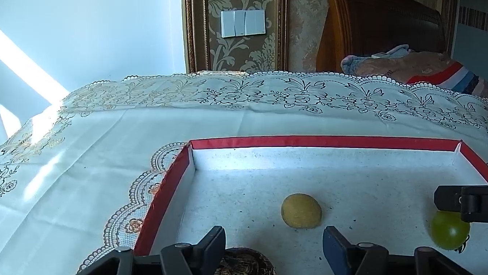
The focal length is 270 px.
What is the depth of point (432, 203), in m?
0.23
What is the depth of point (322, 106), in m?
0.42
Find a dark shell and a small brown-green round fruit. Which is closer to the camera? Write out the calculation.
Dark shell: at (244, 274), depth ≈ 14.7 cm
Small brown-green round fruit: at (300, 209), depth ≈ 19.9 cm
Compare the depths: 14.7 < 19.9
Closer: dark shell
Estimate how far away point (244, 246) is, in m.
0.20
